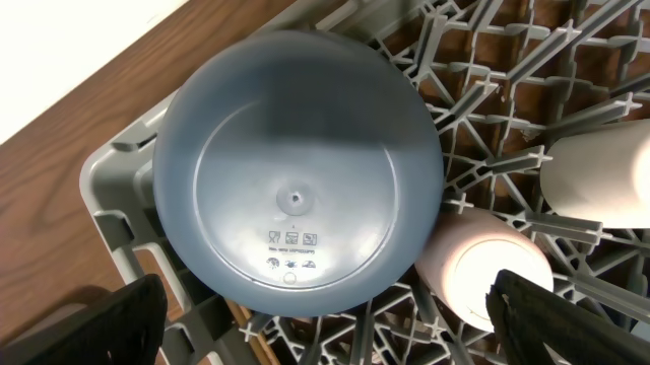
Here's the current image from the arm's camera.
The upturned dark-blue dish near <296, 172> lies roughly 10.2 cm from the fingertips.
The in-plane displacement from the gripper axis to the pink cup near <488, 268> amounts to 8.9 cm to the right and 4.5 cm down.
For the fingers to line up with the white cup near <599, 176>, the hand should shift 16.3 cm to the right.
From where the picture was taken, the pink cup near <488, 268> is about 17.7 cm away.
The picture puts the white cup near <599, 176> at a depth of 19.2 cm.
